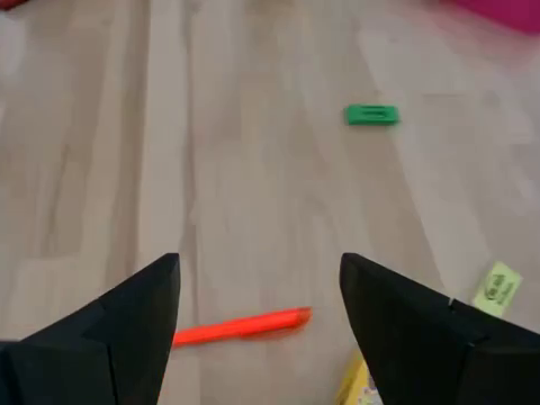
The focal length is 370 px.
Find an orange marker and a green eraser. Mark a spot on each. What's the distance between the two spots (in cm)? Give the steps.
Orange marker: at (284, 320), depth: about 25.4 cm
Green eraser: at (363, 114), depth: about 34.6 cm
Offset across the image: about 19.0 cm
Depth offset = 34.6 - 25.4 = 9.2 cm
Distance = sqrt(offset across the image^2 + depth offset^2) = sqrt(19.0^2 + 9.2^2) = 21.1 cm
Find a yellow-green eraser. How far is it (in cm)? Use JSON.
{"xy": [501, 282], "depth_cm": 26.9}
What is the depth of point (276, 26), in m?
0.415
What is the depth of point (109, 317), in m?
0.066
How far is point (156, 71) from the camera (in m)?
0.382
